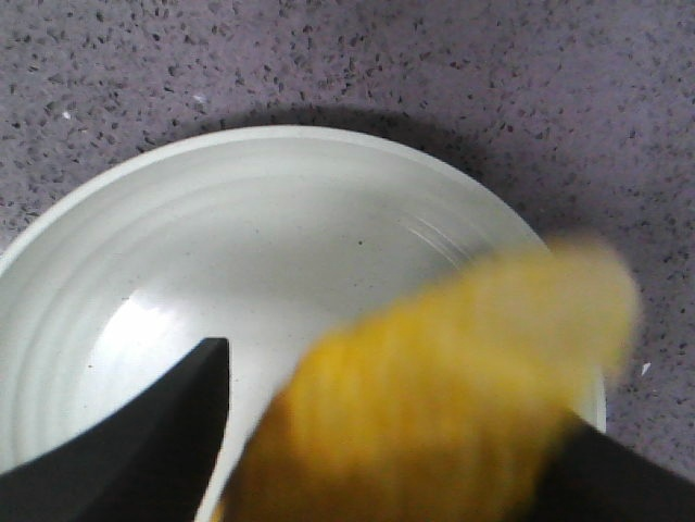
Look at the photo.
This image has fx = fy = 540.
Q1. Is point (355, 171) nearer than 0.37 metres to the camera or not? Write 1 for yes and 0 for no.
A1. 1

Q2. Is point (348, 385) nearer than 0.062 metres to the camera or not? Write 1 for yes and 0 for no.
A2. 0

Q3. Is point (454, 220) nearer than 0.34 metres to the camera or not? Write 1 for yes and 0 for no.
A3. 1

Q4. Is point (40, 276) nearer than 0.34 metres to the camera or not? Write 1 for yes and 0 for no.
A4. 1

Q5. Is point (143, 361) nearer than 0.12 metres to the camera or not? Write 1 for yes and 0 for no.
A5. 0

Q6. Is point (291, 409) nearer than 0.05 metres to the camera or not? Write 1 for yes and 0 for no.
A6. 0

